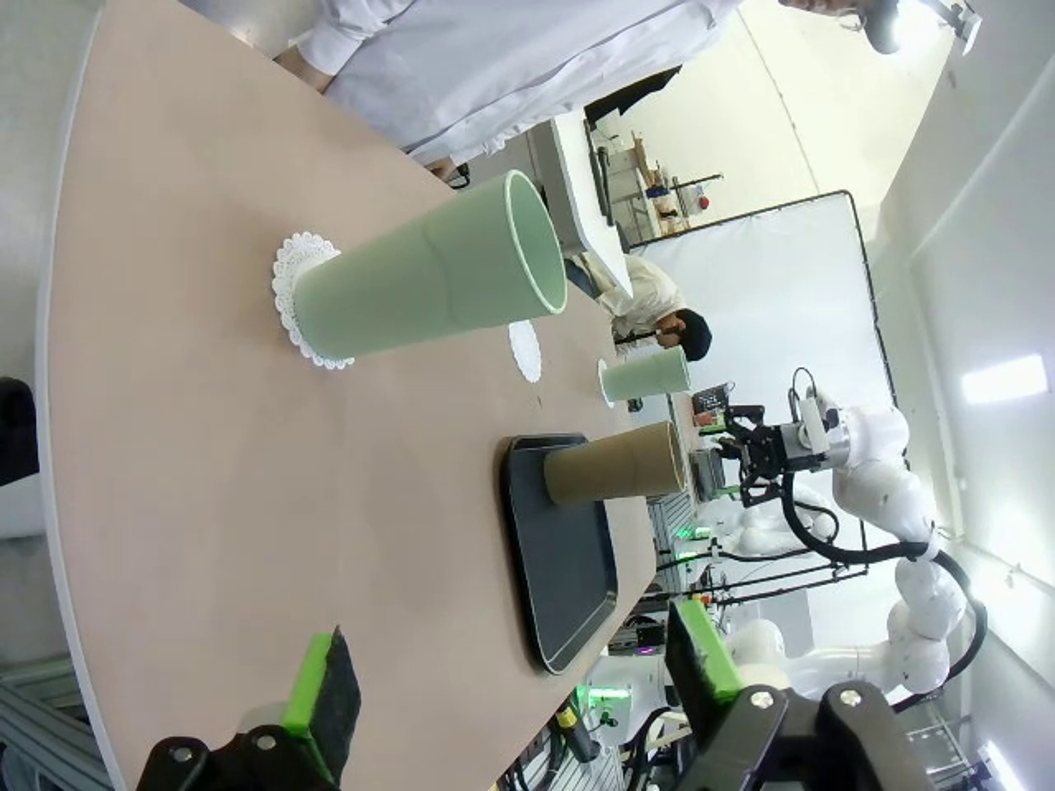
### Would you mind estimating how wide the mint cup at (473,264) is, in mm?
The mint cup at (473,264) measures 70 mm across.

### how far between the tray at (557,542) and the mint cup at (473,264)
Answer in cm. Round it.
The tray at (557,542) and the mint cup at (473,264) sit about 46 cm from each other.

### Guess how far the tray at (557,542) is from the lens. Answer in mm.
The z-distance from the camera to the tray at (557,542) is 698 mm.

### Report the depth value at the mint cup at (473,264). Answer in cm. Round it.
In camera coordinates, the mint cup at (473,264) has a depth of 31 cm.

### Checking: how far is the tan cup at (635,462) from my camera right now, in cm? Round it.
From where the picture was taken, the tan cup at (635,462) is about 66 cm away.

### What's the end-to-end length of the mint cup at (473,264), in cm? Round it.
The length of the mint cup at (473,264) is about 17 cm.

